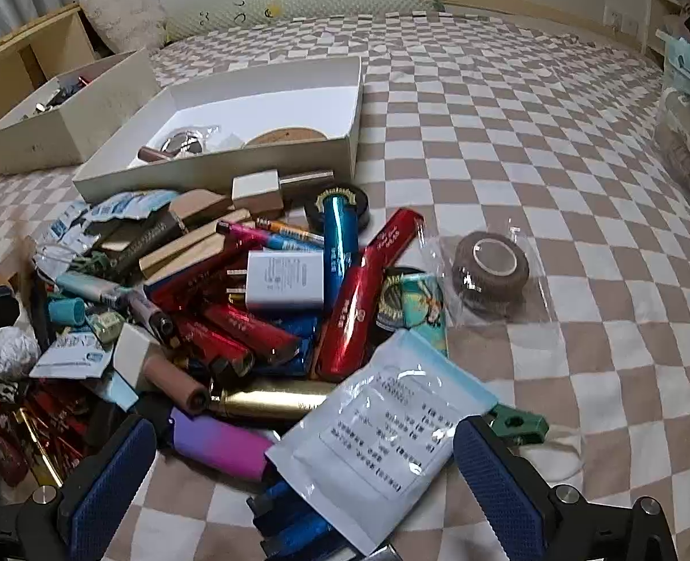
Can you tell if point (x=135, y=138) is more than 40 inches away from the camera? No
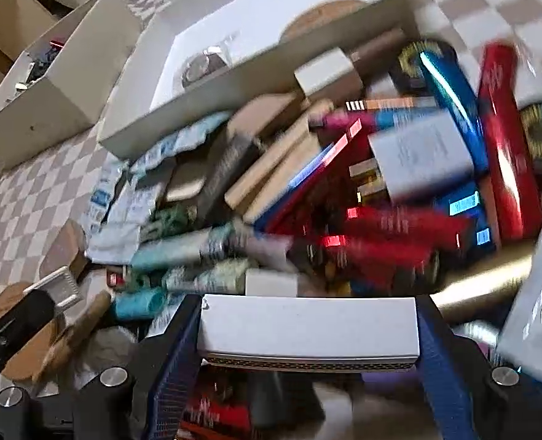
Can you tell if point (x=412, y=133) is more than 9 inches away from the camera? No
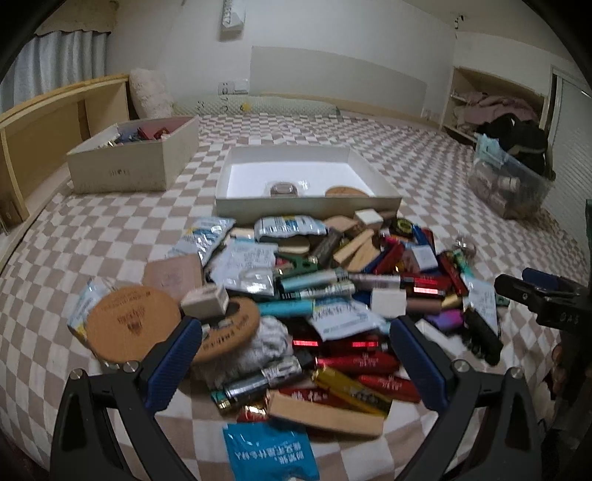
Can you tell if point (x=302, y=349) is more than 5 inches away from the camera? Yes
